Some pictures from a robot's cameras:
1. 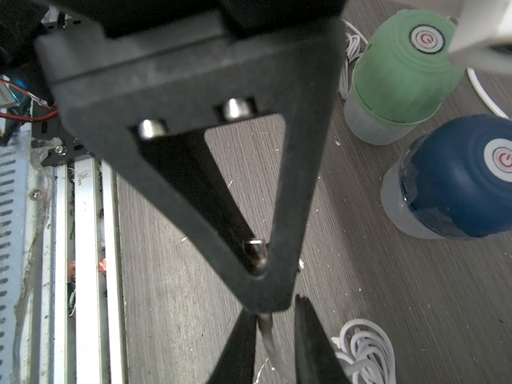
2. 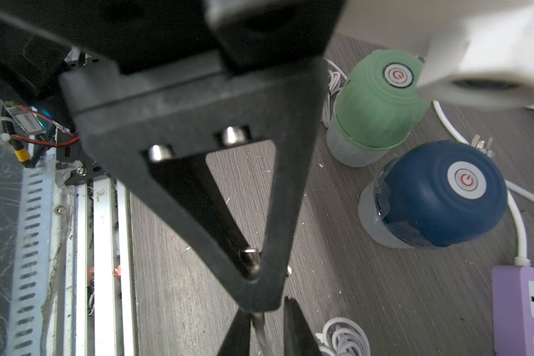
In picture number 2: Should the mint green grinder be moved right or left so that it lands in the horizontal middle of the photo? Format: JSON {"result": "left"}
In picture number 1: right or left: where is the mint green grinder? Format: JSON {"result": "right"}
